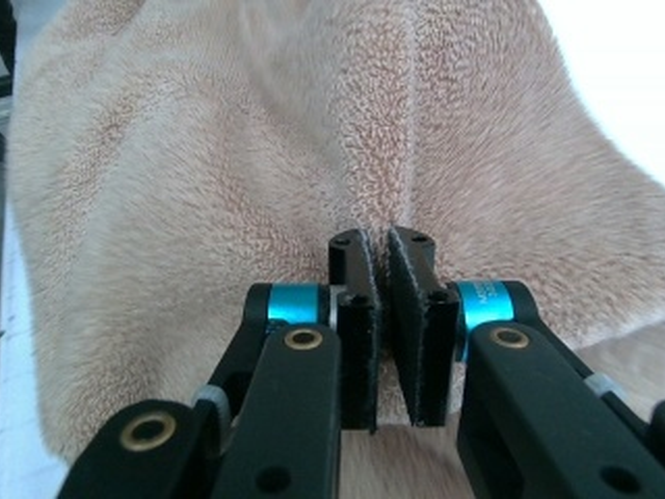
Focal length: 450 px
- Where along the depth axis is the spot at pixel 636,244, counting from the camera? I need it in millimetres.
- Somewhere near 137 mm.
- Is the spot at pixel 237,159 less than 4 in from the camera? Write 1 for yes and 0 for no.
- 0
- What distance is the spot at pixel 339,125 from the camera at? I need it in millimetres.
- Roughly 140 mm from the viewpoint.
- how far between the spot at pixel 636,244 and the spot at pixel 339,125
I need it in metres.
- ~0.098 m
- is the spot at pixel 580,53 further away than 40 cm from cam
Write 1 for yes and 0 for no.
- 0
